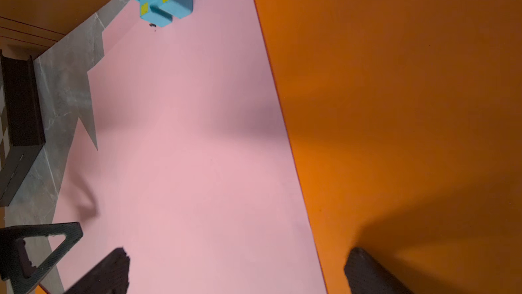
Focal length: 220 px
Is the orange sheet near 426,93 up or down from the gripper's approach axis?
It's up in the gripper's frame.
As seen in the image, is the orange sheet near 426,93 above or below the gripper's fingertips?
In the image, the orange sheet near 426,93 is above the gripper's fingertips.
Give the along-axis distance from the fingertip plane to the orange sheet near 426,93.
The orange sheet near 426,93 is 2.1 cm ahead.
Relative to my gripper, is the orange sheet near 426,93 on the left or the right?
Going by the photo, right.
